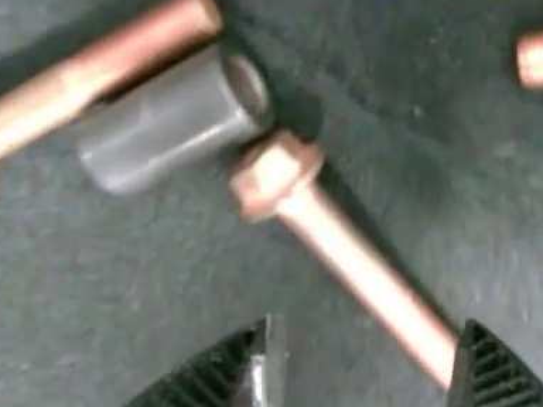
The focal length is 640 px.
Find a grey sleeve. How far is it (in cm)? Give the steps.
Pixel: (171, 123)
Edges: (81, 166), (262, 76)
Size in the image = sqrt((262 - 81)^2 + (166 - 76)^2) = 202 px
Actual size ≈ 3.9 cm
Depth = focal length * actual size / size in the image = 640 * 3.9 / 202 = 12.4 cm
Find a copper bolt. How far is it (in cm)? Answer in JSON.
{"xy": [344, 253], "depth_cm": 13.1}
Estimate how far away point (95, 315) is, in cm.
16.6
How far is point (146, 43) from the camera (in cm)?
11.8
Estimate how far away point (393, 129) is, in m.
0.125
